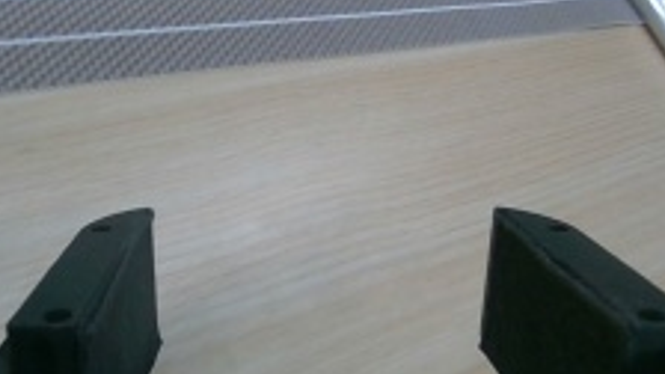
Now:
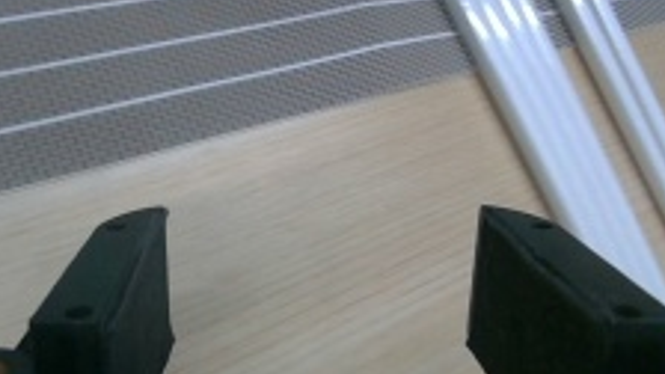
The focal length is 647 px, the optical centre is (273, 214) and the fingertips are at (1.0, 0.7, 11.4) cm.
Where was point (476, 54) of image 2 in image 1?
[646, 13]
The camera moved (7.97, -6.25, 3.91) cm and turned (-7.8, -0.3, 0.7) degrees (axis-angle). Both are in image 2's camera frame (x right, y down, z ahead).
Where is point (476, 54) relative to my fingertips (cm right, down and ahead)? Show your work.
In image 1: (646, 13)
Lens distortion: small
Corrected for the turn = (646, 13) rotated by (7.8, 0.3, -0.7) degrees = (668, -94)
Parallax in x = 668 - 476 = 192 px
Pixels from centre = 668 - 273 = 395 px
Depth = (focal length · move right - pixels from centre · move ahead) / parallax = (647 · 7.97 - 395 · 3.91) / 192 = (5156.59 - 1544.45) / 192 = 3612.14 / 192 = 18.8 cm
Right of the camera = (x - centre x) · depth / focal length = (476 - 273) · 18.8 / 647 = 5.9 cm
Down from the camera = (y - centre y) · depth / focal length = (54 - 214) · 18.8 / 647 = -4.6 cm
Offset = (right, down, depth) - fingertips = (5.9, -4.6, 18.8) - (1.0, 0.7, 11.4) = (4.9, -5.3, 7.4) cm
Between the fingers? no
